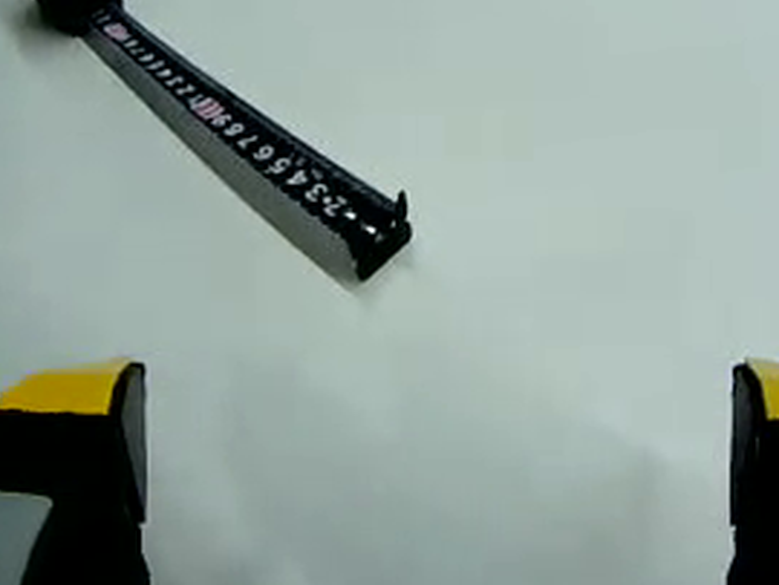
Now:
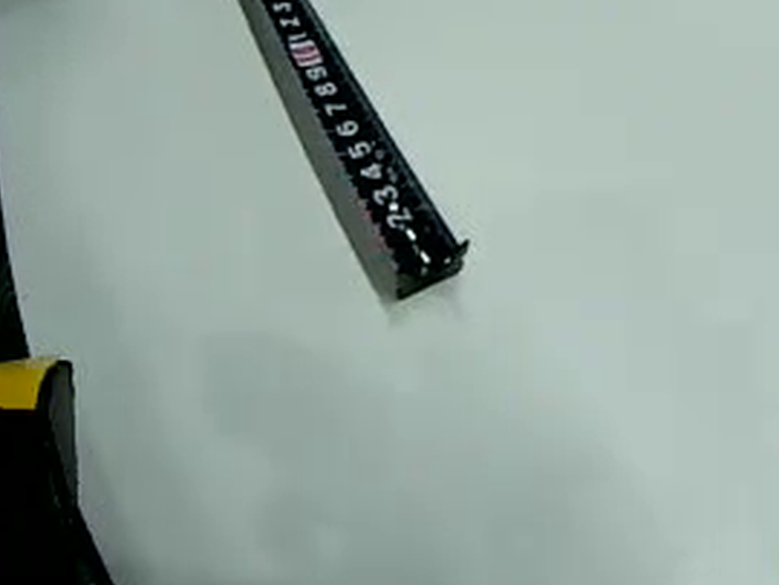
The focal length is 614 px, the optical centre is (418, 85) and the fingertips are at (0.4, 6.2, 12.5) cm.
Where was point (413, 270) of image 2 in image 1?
[368, 246]
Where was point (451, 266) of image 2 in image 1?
[400, 230]
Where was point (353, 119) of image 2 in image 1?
[267, 143]
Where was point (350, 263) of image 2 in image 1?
[303, 264]
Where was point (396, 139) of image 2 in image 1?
[311, 144]
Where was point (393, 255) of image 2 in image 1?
[342, 238]
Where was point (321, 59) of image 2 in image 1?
[223, 108]
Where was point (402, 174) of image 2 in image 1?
[326, 170]
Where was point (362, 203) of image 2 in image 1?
[297, 204]
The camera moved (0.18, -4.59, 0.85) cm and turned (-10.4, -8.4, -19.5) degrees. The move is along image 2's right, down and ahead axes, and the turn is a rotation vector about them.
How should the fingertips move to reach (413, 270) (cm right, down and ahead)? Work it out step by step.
In image 1: (368, 246)
Lens distortion: small
Corrected for the turn = (368, 246) rotated by (10.4, 8.4, 19.5) degrees = (426, 122)
Shift in y = 122 - 270 = -148 px
Pixels from centre = 122 - 85 = 37 px
Depth = (focal length · move down - pixels from centre · move ahead) / shift = (614 · (-4.59) - 37 · 0.85) / (-148) = (-2818.26 - 31.45) / (-148) = -2849.71 / (-148) = 19.3 cm
Right of the camera ≈ -0.2 cm
Down from the camera ≈ 6.0 cm
Offset = (right, down, depth) - fingertips = (-0.2, 6.0, 19.3) - (0.4, 6.2, 12.5) = (-0.6, -0.2, 6.8) cm
If I closed now, would that point be between the fingertips? no
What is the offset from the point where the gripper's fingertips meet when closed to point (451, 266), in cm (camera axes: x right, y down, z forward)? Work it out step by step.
In image 1: (400, 230)
Lens distortion: small
Corrected for the turn = (400, 230) rotated by (10.4, 8.4, 19.5) degrees = (460, 119)
Shift in y = 119 - 266 = -147 px
Pixels from centre = 119 - 85 = 34 px
Depth = (focal length · move down - pixels from centre · move ahead) / shift = (614 · (-4.59) - 34 · 0.85) / (-147) = (-2818.26 - 28.9) / (-147) = -2847.16 / (-147) = 19.4 cm
Right of the camera ≈ 1.1 cm
Down from the camera ≈ 5.9 cm
Offset = (right, down, depth) - fingertips = (1.1, 5.9, 19.4) - (0.4, 6.2, 12.5) = (0.7, -0.3, 6.9) cm
If I closed now, would that point be between the fingertips? no
